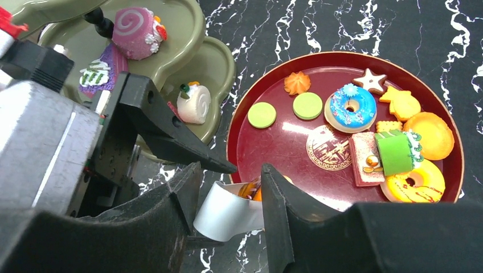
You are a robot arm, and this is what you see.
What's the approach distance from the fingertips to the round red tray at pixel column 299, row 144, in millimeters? approximately 146 mm
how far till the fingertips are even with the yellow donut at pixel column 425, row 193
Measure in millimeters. approximately 50 mm
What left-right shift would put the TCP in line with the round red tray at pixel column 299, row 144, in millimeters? 95 mm right
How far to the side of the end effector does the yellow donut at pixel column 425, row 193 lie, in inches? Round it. 9 in right
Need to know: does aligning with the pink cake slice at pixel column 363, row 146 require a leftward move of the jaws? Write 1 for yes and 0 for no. 0
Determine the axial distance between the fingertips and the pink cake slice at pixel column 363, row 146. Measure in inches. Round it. approximately 4 in
